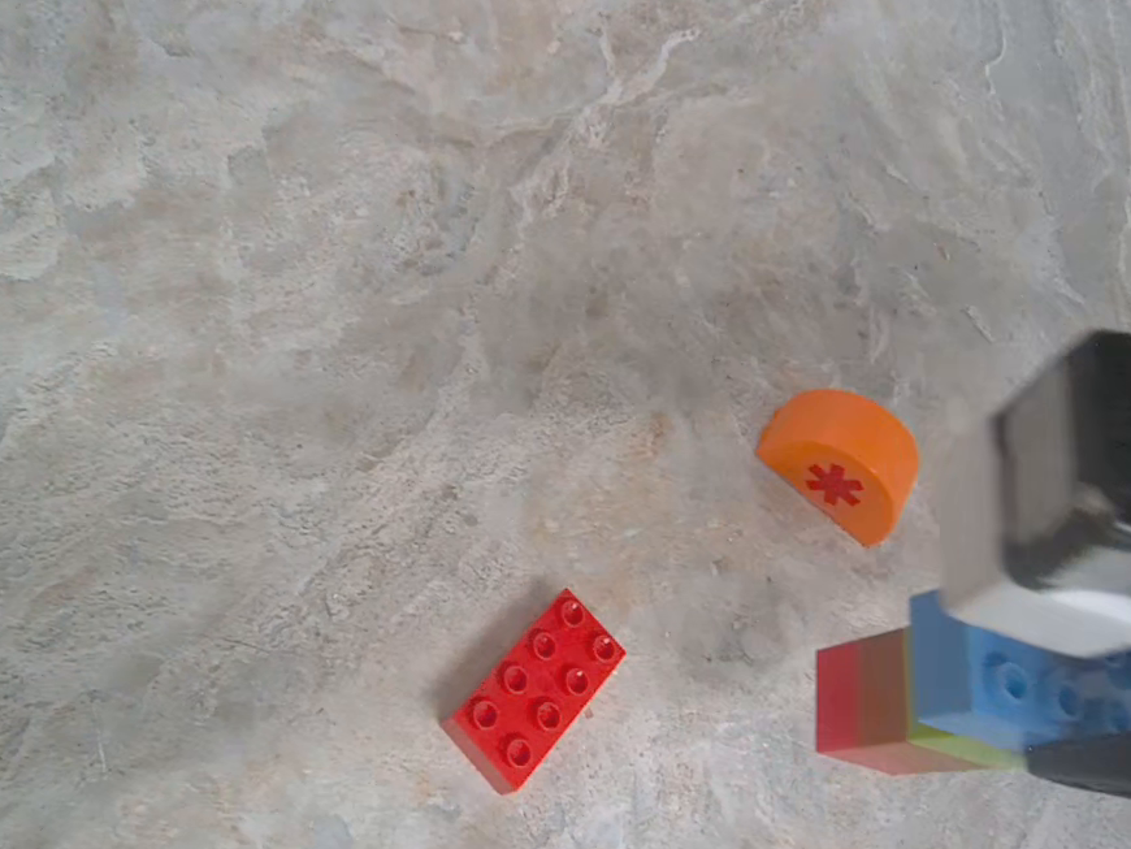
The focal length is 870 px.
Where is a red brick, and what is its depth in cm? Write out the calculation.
Position in the image: (534, 693)
Edge pixels: (474, 764), (599, 623)
Size in the image = sqrt((599 - 474)^2 + (764 - 623)^2) = 188 px
Actual size: about 6.3 cm
Depth = focal length * actual size / size in the image = 870 * 6.3 / 188 = 29.2 cm
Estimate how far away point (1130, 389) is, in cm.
13.8
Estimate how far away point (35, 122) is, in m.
0.351
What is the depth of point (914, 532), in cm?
38.4
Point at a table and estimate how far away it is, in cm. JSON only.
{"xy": [200, 284], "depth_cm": 34.2}
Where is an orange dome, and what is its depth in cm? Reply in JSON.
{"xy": [836, 467], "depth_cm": 36.1}
